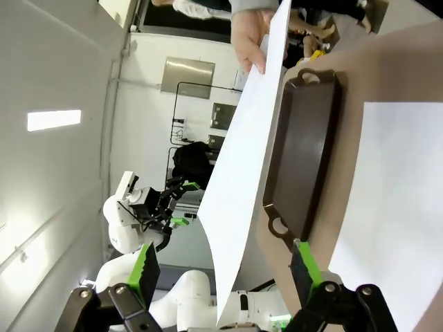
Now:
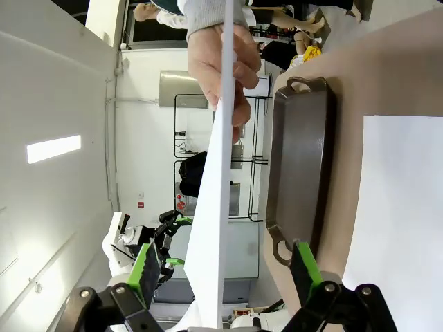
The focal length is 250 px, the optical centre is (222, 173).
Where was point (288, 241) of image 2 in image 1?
[284, 218]
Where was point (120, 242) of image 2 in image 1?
[125, 201]
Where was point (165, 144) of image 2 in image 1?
[162, 130]
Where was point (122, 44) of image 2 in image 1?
[133, 26]
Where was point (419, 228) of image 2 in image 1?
[407, 194]
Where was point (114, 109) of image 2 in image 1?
[116, 89]
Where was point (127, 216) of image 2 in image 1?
[136, 177]
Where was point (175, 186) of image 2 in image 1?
[167, 172]
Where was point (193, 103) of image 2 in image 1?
[195, 92]
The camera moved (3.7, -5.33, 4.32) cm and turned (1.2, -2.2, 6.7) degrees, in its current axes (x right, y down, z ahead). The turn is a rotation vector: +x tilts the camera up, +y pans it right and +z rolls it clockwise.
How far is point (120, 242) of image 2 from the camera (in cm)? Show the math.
Match in image 1: (125, 201)
Lens distortion: too large to triangulate
Depth ≈ 53.3 cm
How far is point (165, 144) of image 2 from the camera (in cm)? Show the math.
Match in image 1: (162, 130)
Lens distortion: small
Corrected for the turn = (162, 130) rotated by (-1.2, 2.2, -6.7) degrees = (168, 142)
Disparity in x = 168 - 165 = 3 px, too small to triangulate
Depth ≈ 421.3 cm
